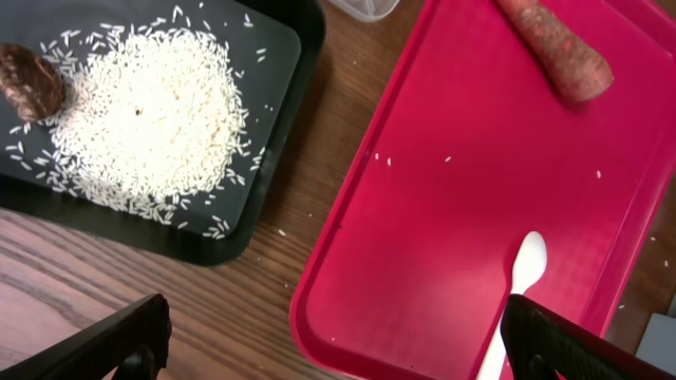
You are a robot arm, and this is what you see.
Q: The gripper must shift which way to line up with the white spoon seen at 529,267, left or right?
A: Confirmed: right.
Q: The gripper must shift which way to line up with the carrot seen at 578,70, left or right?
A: Confirmed: right.
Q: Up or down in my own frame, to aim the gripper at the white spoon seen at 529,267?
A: Move down.
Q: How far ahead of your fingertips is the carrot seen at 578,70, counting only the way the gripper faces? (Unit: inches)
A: 9.0 inches along the approach axis.
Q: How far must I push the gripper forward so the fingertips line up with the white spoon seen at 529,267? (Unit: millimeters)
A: Close to 180 millimeters.
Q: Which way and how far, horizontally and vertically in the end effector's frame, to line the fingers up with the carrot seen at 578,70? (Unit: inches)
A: Go 7.9 inches to the right and 1.5 inches up.
